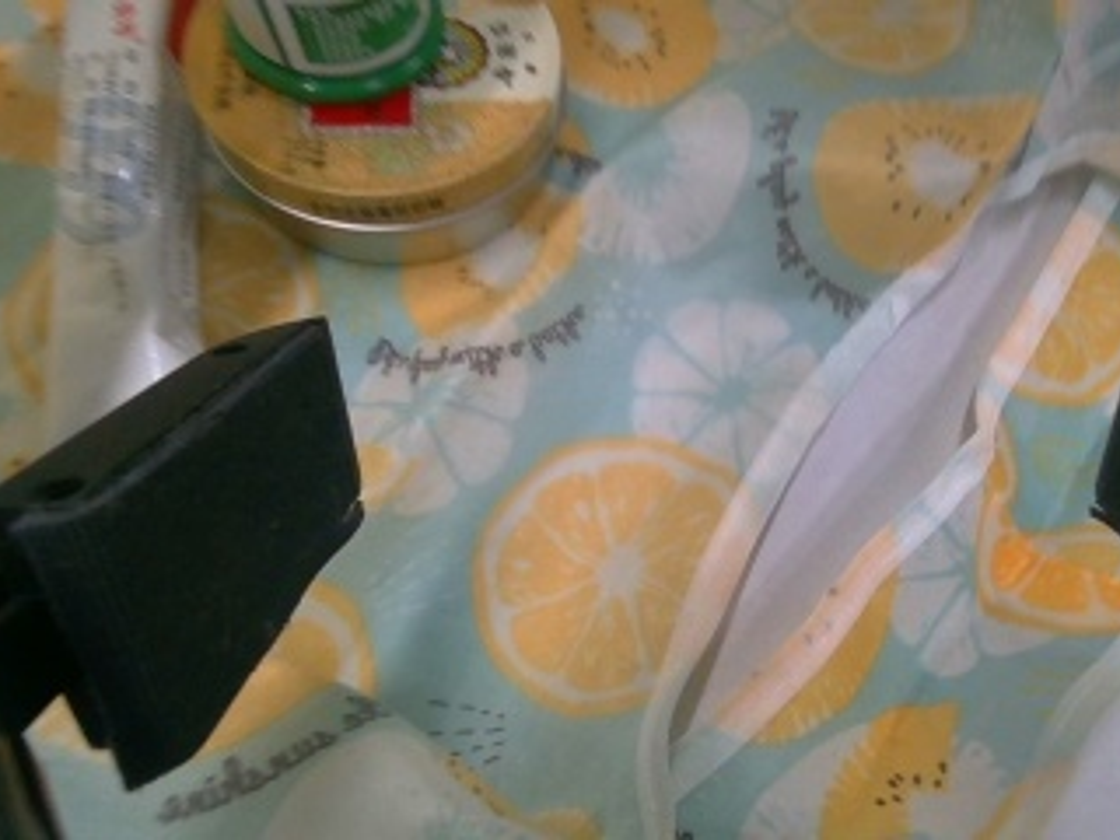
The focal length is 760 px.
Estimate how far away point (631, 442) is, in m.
0.148
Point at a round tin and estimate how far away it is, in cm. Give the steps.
Position in the image: (393, 180)
Endpoints: (208, 131), (554, 131)
Size in pixels = 554 − 208 = 346 px
Real size ≈ 6.2 cm
Depth = focal length × real size / size in pixels = 760 × 6.2 / 346 = 13.6 cm
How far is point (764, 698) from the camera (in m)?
0.135
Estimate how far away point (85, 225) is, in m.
0.129
